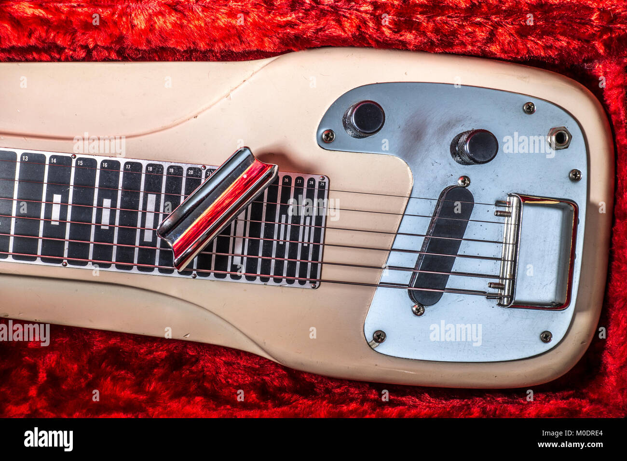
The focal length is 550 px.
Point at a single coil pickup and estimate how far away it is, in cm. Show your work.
Position in the image: (441, 244)
Opposite edges: (420, 304), (461, 187)
Apparent size = sqrt((461 - 420)**2 + (304 - 187)**2) = 124 px
Real size ~ 7.2 cm
Depth = focal length * real size / apparent size = 550 * 7.2 / 124 = 31.9 cm
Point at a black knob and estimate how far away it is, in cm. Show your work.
Position in the image: (474, 147)
Opposite edges: (451, 150), (497, 143)
Apparent size = sqrt((497 - 451)**2 + (150 - 143)**2) = 47 px
Real size ~ 2.7 cm
Depth = focal length * real size / apparent size = 550 * 2.7 / 47 = 31.6 cm
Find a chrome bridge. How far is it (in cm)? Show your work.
Position in the image: (537, 251)
Opposite edges: (533, 308), (539, 197)
Apparent size = sqrt((539 - 533)**2 + (308 - 197)**2) = 111 px
Real size ~ 6.5 cm
Depth = focal length * real size / apparent size = 550 * 6.5 / 111 = 32.2 cm
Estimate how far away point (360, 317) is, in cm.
32.2
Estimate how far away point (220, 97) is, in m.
0.317
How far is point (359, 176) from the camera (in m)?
0.319
